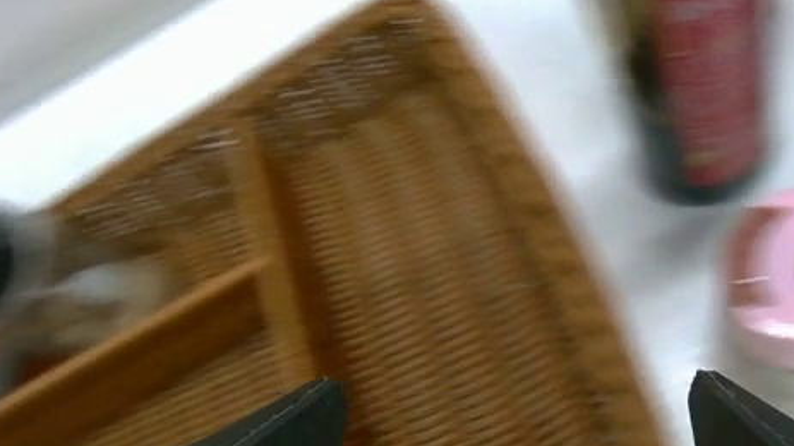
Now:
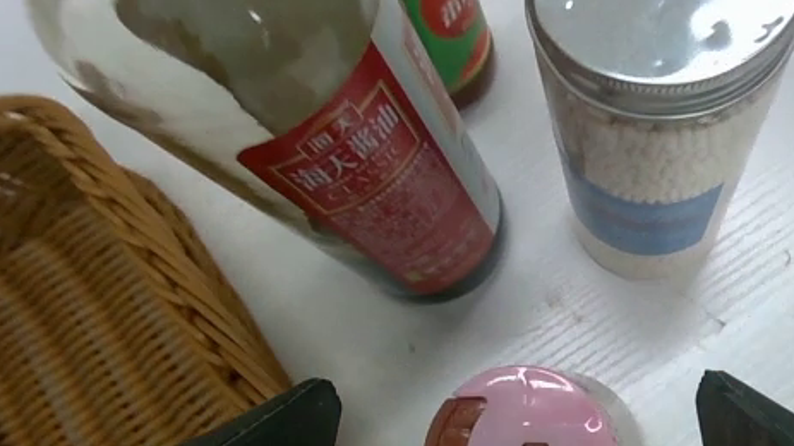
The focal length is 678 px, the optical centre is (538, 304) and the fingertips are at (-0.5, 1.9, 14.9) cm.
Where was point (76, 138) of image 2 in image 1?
[447, 24]
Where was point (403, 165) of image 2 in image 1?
[733, 33]
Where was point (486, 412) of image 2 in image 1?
out of view
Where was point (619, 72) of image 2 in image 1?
out of view
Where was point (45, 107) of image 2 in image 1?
out of view
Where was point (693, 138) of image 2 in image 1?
out of view
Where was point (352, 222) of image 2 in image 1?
[679, 72]
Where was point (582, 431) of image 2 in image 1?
out of view
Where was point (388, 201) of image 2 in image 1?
[711, 60]
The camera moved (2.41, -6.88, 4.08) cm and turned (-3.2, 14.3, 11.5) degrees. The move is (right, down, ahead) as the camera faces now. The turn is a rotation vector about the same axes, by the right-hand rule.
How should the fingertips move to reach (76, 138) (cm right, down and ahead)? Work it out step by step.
In image 1: (447, 24)
Lens distortion: small
Corrected for the turn = (447, 24) rotated by (3.2, -14.3, -11.5) degrees = (195, -2)
Disparity in y = -2 − 138 = -140 px
Pixels from centre = -2 − 304 = -306 px
Depth = (focal length × move down − pixels from centre × move ahead) / disparity = (678 × (-6.88) − (-306) × 4.08) / (-140) = (-4664.64 − (-1248.48)) / (-140) = -3416.16 / (-140) = 24.4 cm
Right of the camera ≈ -16.9 cm
Down from the camera ≈ -6.1 cm
From the fingertips = (right, down, depth) − fingertips = (-16.9, -6.1, 24.4) − (-0.5, 1.9, 14.9) = (-16.4, -8.0, 9.5) cm
Is that point where the fingertips would close? no
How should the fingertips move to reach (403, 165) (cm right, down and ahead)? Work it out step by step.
In image 1: (733, 33)
Lens distortion: small
Corrected for the turn = (733, 33) rotated by (3.2, -14.3, -11.5) degrees = (502, -20)
Disparity in y = -20 − 165 = -185 px
Pixels from centre = -20 − 304 = -324 px
Depth = (focal length × move down − pixels from centre × move ahead) / disparity = (678 × (-6.88) − (-324) × 4.08) / (-185) = (-4664.64 − (-1321.92)) / (-185) = -3342.72 / (-185) = 18.1 cm
Right of the camera = (x − centre x) × depth / focal length = (403 − 538) × 18.1 / 678 = -3.6 cm
Down from the camera = (y − centre y) × depth / focal length = (165 − 304) × 18.1 / 678 = -3.7 cm
From the fingertips = (right, down, depth) − fingertips = (-3.6, -3.7, 18.1) − (-0.5, 1.9, 14.9) = (-3.1, -5.6, 3.2) cm
Is that point where the fingertips would close? no
